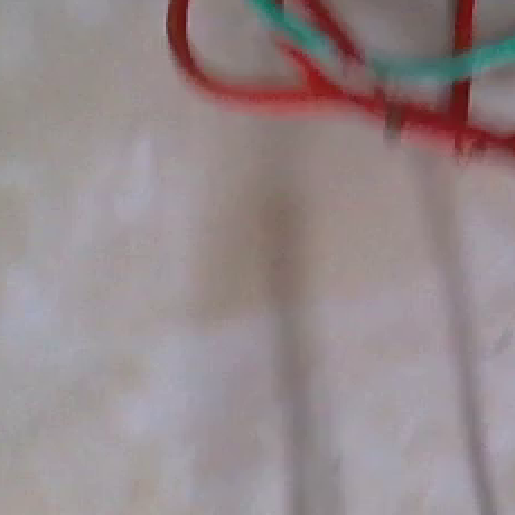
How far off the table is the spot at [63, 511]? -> Its height is 0.0 centimeters.
